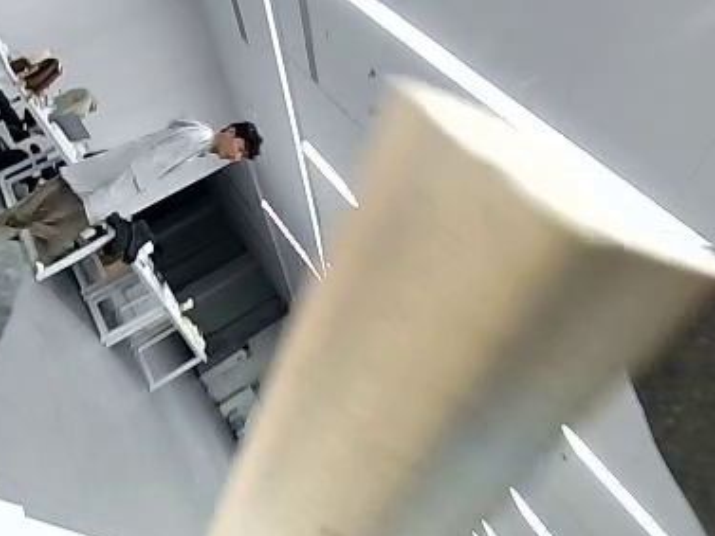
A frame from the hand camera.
Operator: Out of pixel (435,207) and pixel (338,482), which is closer in?
Robot: Pixel (435,207)
Operator: Say the depth of pixel (440,366).
Robot: Around 77 mm
Operator: Find the real distance, not the image one, between pixel (693,101) and pixel (338,482).
Robot: Around 2183 mm
Operator: how far away is pixel (433,482) from the camera in this shot
Robot: Around 90 mm
Operator: Depth estimate for pixel (664,16), please.
Robot: Around 1827 mm
Operator: Estimate depth: pixel (272,410).
Robot: Around 109 mm
